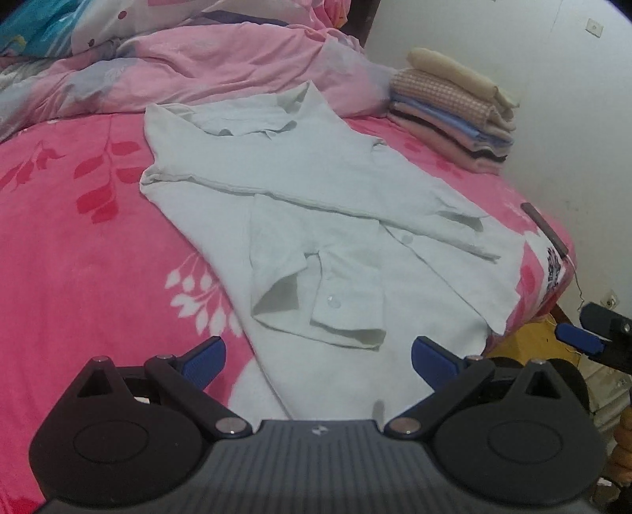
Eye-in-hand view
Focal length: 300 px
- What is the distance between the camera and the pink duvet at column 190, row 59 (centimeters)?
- 45.4 cm
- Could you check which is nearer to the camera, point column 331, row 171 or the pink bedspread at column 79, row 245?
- the pink bedspread at column 79, row 245
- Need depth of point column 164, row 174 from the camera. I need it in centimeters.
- 29.4 cm
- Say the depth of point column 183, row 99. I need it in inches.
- 16.9 in
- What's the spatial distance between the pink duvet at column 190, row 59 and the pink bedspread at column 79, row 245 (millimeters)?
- 483 mm
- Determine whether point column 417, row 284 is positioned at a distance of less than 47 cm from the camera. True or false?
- true
